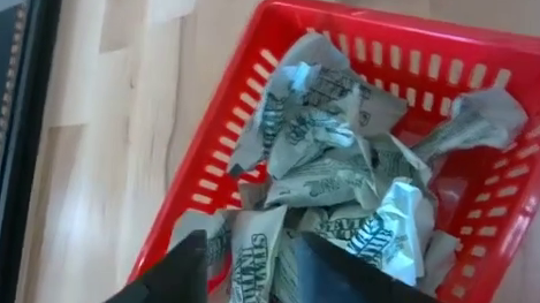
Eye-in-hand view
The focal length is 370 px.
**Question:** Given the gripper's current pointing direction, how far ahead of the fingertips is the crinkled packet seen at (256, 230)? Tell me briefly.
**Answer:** About 4.2 cm along the axis.

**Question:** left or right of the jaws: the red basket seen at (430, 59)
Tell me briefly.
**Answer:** Right!

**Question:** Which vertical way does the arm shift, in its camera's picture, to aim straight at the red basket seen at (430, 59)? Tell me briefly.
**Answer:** Go up.

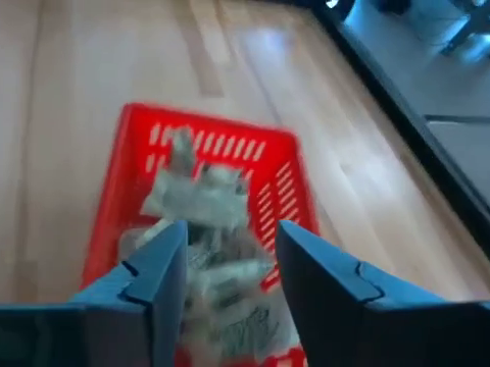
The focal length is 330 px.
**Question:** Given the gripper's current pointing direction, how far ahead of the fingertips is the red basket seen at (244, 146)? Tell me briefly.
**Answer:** About 11.7 cm along the axis.

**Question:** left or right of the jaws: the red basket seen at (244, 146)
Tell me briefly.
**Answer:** Right!

